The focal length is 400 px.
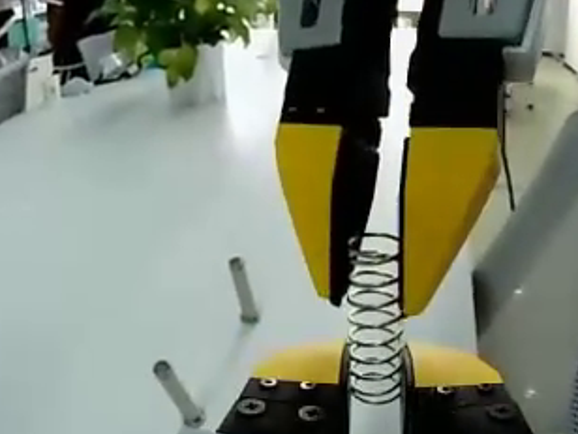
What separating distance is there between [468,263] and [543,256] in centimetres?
8.9

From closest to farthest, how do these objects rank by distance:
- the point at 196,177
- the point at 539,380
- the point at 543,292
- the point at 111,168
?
the point at 539,380 → the point at 543,292 → the point at 196,177 → the point at 111,168

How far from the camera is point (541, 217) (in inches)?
10.00

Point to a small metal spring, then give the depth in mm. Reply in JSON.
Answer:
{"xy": [376, 322], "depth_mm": 100}

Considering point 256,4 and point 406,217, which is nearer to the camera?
point 406,217

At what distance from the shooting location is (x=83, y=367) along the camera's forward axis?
10.83 inches

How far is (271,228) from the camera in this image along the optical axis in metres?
0.416

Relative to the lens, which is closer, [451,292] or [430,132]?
[430,132]

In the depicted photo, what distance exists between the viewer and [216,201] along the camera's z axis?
0.473 metres

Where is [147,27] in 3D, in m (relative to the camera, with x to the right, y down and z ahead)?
(-0.291, -0.343, 0.670)

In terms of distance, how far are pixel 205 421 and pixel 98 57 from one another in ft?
4.501

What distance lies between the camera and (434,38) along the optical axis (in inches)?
3.32

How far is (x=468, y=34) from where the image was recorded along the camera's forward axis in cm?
8.0

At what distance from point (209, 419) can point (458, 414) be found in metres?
0.209

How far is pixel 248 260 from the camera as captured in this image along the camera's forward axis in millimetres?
374

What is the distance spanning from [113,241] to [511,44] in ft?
1.420

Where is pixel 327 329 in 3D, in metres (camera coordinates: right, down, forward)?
(0.026, 0.086, 0.294)

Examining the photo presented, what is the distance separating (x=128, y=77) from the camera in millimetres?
1199
